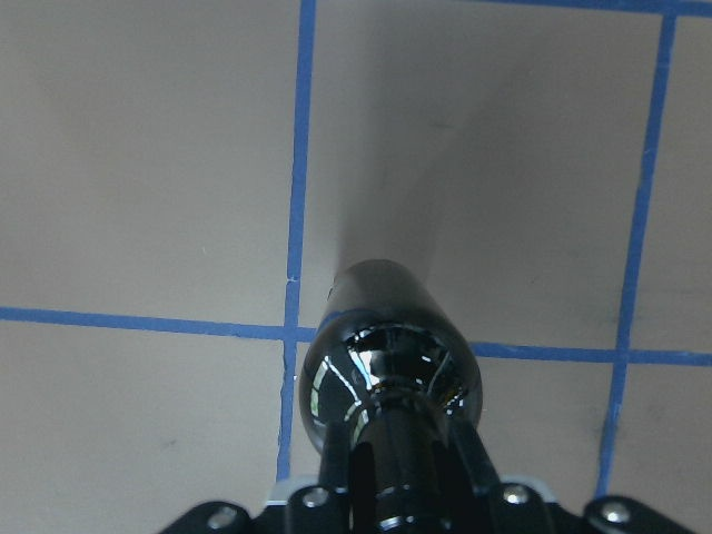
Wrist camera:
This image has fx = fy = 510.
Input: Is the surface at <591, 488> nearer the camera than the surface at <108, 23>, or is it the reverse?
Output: the surface at <108, 23>
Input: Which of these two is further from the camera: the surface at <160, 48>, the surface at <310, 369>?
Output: the surface at <160, 48>
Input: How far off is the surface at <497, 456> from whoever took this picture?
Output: 0.389 m
